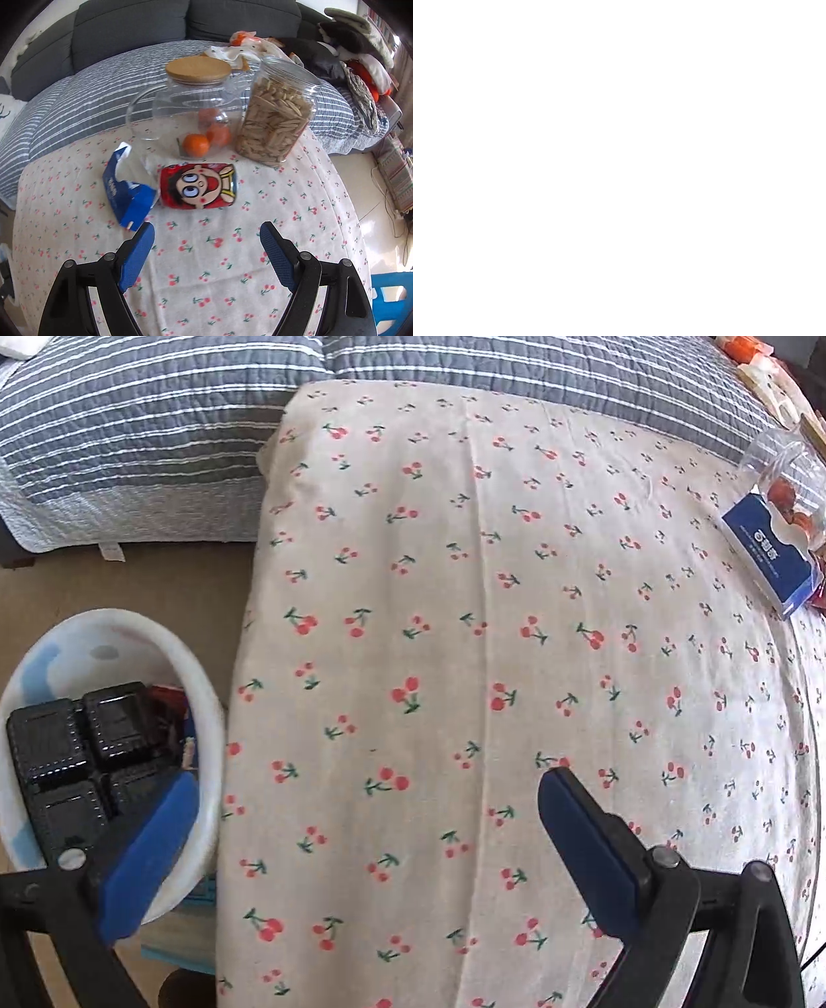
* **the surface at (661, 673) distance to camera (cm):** 21
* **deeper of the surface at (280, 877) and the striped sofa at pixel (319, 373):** striped sofa at pixel (319, 373)
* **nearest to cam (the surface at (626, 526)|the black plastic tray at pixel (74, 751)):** black plastic tray at pixel (74, 751)
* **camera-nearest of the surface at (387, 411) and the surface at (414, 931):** surface at (414, 931)
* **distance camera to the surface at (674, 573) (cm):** 24
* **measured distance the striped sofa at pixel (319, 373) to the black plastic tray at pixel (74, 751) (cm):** 35
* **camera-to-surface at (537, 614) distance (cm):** 21
